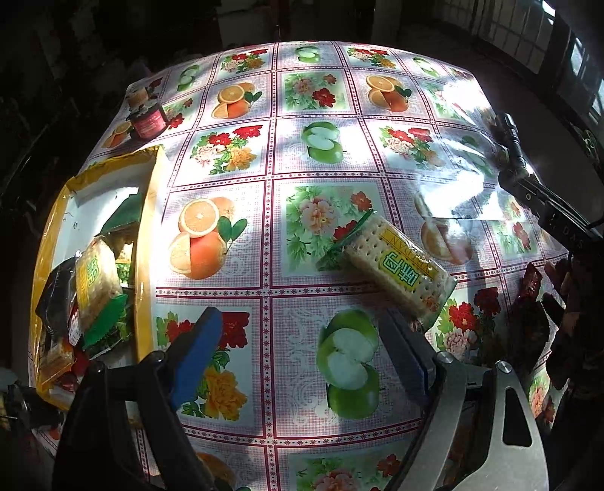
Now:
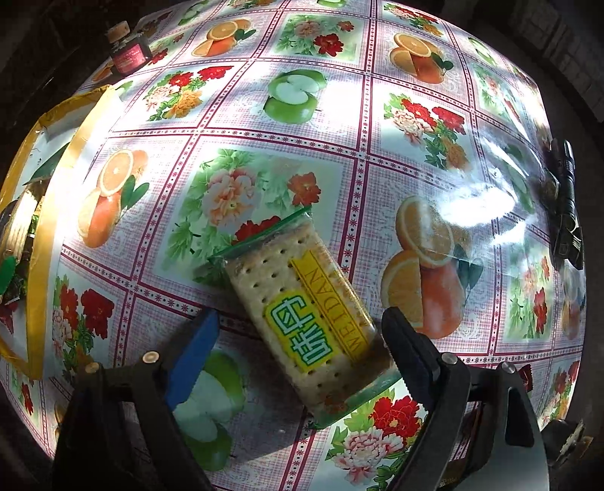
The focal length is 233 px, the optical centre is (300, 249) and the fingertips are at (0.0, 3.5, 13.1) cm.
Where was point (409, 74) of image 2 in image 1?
[385, 109]
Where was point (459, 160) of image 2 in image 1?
[435, 160]
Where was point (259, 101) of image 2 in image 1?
[302, 150]
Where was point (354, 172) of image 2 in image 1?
[383, 185]
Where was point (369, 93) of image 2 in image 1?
[367, 131]
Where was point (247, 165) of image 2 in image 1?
[320, 194]
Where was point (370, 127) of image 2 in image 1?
[379, 155]
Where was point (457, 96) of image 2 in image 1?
[420, 115]
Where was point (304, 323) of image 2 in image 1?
[401, 265]
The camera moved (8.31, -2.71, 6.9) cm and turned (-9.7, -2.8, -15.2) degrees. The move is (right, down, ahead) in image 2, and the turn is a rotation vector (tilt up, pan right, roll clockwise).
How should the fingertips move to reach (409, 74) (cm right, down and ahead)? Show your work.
Same point in image 1: (385, 109)
Lens distortion: too large to triangulate
Depth by eye: about 17.2 cm
Right of the camera: about 11.5 cm
Down from the camera: about -18.3 cm
Offset = (right, down, depth) - fingertips = (11.5, -18.3, 17.2) - (0.0, 3.5, 13.1) = (11.5, -21.8, 4.1) cm
If I closed now, would that point be between the fingertips? no
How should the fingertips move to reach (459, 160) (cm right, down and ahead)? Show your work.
Same point in image 1: (435, 160)
Lens distortion: too large to triangulate
Depth by eye: about 15.4 cm
Right of the camera: about 13.7 cm
Down from the camera: about -7.6 cm
Offset = (right, down, depth) - fingertips = (13.7, -7.6, 15.4) - (0.0, 3.5, 13.1) = (13.7, -11.1, 2.3) cm
If I closed now, would that point be between the fingertips? no
